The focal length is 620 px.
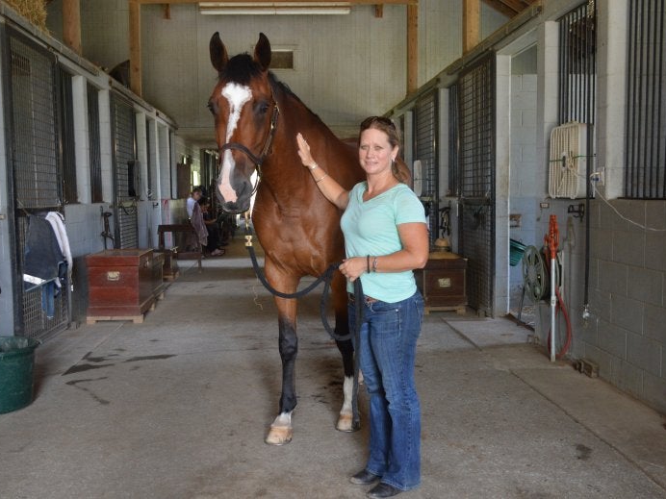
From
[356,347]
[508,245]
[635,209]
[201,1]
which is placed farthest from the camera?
[201,1]

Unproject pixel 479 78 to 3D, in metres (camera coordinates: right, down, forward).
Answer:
(1.37, -1.60, 5.80)

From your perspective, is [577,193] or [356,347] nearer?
[356,347]

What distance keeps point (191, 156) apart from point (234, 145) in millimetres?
13700

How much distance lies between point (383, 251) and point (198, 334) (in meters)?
3.39

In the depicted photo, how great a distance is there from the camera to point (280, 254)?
2821 mm

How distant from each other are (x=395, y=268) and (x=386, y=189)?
292mm

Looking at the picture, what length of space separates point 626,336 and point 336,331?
1663 mm

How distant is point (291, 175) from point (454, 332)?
289 centimetres

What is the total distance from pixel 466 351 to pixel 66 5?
16.9 feet

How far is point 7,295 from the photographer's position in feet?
13.9

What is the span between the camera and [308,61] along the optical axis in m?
11.3

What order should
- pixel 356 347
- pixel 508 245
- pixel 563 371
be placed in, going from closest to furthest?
pixel 356 347 < pixel 563 371 < pixel 508 245

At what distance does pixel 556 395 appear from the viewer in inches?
134

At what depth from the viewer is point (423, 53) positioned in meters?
11.4

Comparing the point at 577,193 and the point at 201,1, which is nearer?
the point at 577,193

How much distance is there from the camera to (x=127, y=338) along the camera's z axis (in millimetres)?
5004

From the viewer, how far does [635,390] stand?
10.9ft

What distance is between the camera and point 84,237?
19.5 ft

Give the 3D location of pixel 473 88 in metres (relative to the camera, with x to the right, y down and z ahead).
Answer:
(1.36, -1.56, 6.06)

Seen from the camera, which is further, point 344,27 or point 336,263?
point 344,27

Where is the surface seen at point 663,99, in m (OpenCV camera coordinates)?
(2.19, -0.99, 4.13)

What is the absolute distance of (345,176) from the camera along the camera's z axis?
3.04m
